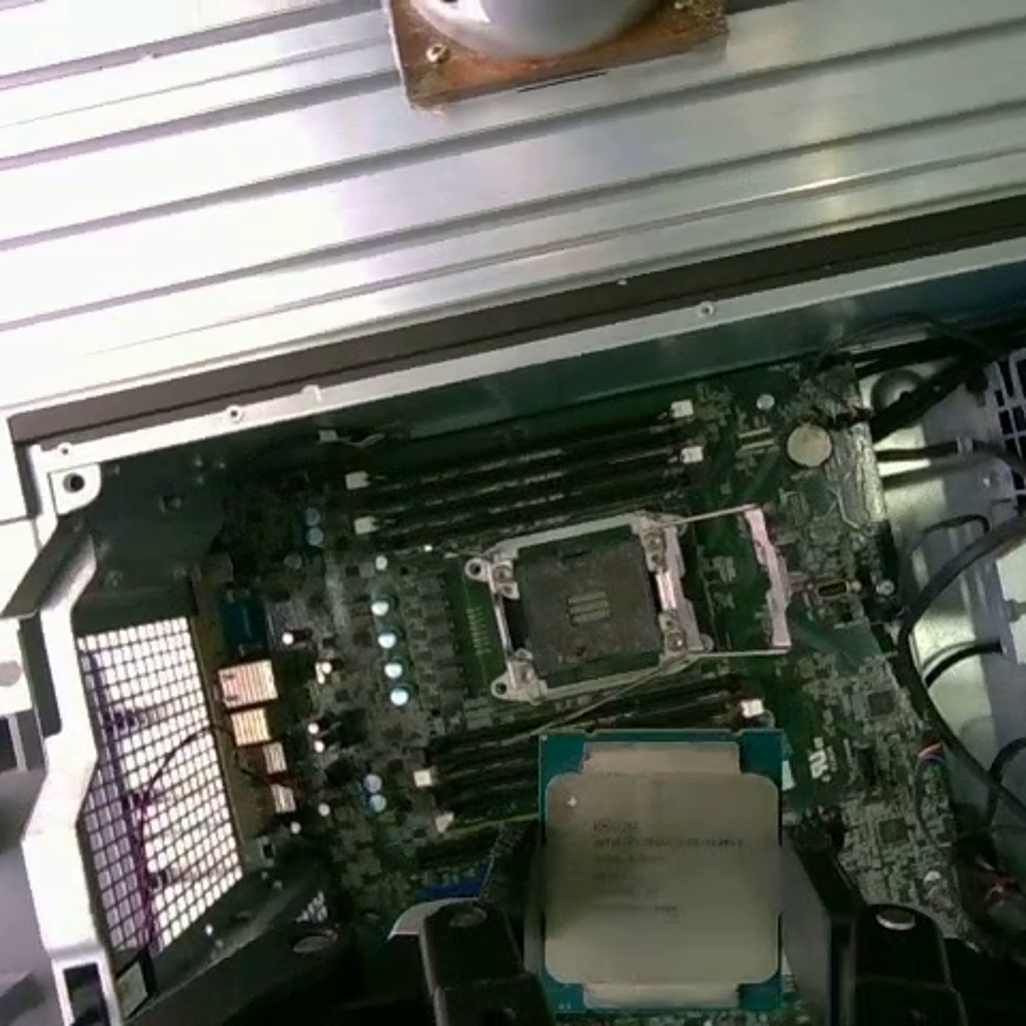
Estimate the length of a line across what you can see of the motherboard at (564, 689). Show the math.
Actual size ≈ 28.6 cm
Opposite edges: (241, 736), (880, 644)
Apparent size = √((880 - 241)² + (736 - 644)²) = 646 px
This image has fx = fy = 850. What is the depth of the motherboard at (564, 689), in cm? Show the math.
Depth = focal length × actual size / apparent size = 850 × 28.6 / 646 = 37.6 cm
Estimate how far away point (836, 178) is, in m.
0.413
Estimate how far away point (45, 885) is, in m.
0.238
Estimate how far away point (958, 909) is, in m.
0.387
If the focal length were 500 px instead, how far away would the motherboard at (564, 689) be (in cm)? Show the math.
Depth = focal length × actual size / apparent size = 500 × 28.6 / 646 = 22.1 cm
